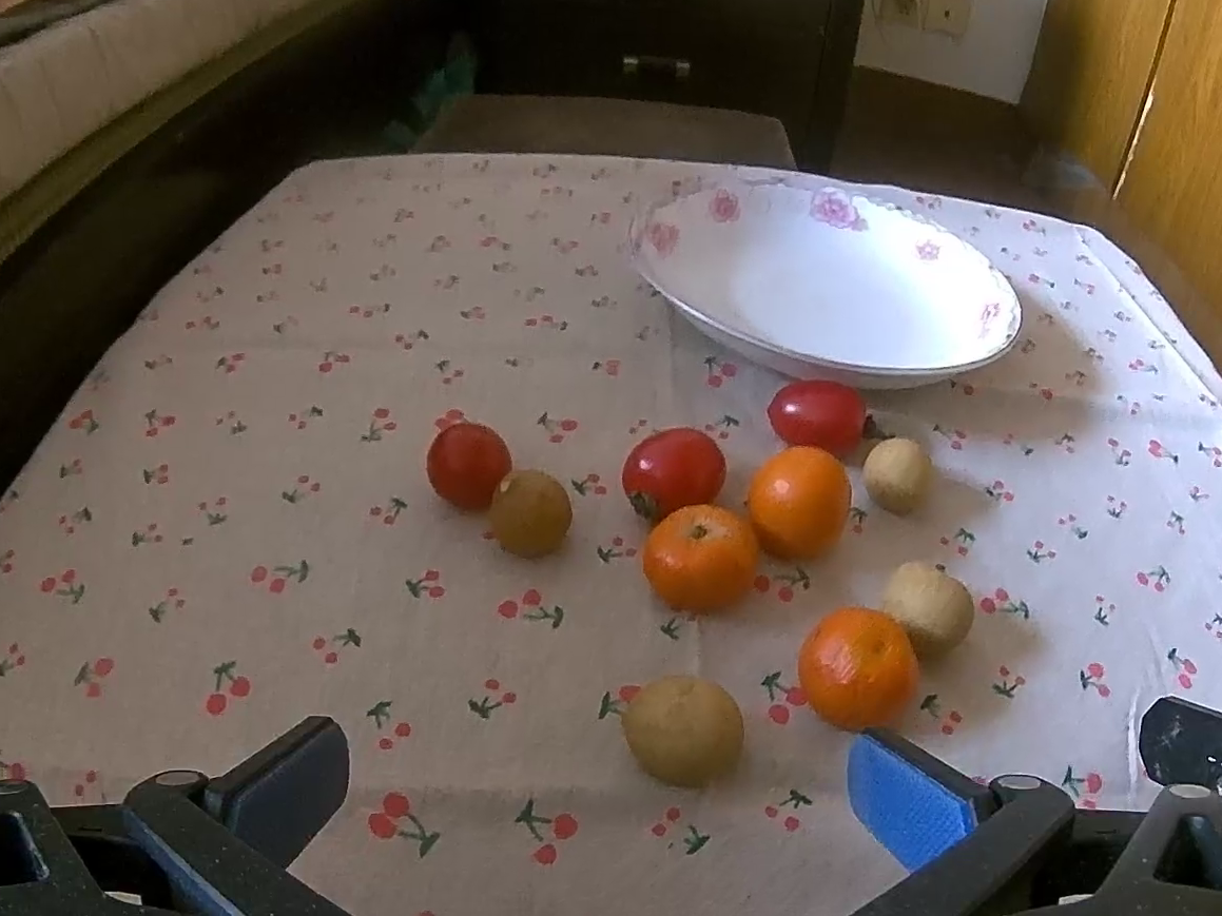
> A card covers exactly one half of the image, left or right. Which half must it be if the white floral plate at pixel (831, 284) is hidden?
right
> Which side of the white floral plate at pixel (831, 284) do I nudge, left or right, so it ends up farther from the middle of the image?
left
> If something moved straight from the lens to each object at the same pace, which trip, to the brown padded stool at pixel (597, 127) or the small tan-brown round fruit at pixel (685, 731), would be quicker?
the small tan-brown round fruit
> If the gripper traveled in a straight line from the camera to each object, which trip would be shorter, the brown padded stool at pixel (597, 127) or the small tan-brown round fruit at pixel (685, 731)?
the small tan-brown round fruit
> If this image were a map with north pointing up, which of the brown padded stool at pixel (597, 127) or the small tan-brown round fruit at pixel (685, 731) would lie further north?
the brown padded stool
